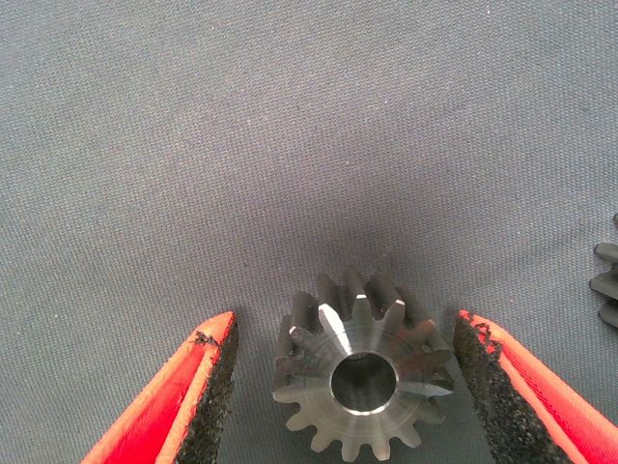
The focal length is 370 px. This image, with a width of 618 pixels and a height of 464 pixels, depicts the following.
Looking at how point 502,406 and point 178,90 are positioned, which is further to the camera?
point 178,90

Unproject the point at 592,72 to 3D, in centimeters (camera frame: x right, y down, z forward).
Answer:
(7.4, -4.1, 9.8)

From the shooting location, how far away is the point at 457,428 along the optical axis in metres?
0.112

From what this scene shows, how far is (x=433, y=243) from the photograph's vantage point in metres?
0.104

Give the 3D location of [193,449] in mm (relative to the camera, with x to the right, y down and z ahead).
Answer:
(-22, 40, 66)

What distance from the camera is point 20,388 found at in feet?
0.361

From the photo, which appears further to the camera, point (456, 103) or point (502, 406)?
point (456, 103)

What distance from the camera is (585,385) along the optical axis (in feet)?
0.362

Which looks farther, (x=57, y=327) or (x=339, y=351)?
(x=57, y=327)

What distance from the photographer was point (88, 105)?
98 millimetres

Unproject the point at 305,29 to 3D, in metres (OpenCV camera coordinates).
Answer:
(-0.002, -0.051, 0.096)

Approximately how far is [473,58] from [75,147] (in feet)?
0.359

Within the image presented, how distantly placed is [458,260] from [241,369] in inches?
2.77

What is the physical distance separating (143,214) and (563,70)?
0.120 meters

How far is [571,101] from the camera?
0.099 metres

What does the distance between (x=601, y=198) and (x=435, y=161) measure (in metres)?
0.049

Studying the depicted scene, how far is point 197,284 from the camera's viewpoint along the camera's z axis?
0.344 ft

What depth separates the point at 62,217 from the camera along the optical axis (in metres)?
0.102

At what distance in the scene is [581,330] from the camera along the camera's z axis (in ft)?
0.354

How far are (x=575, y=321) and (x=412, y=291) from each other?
0.049 meters

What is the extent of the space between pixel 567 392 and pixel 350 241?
58 mm
